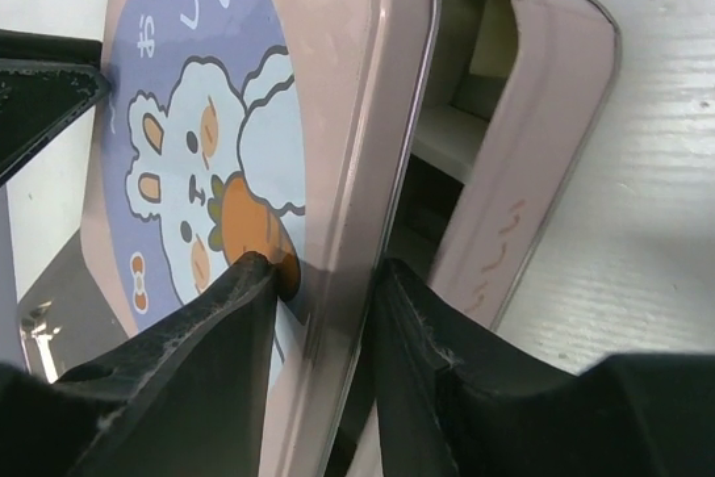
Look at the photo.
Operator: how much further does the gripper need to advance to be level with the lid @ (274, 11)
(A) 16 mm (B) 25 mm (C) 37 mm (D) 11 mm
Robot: C
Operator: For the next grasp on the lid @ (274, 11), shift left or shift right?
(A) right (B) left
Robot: B
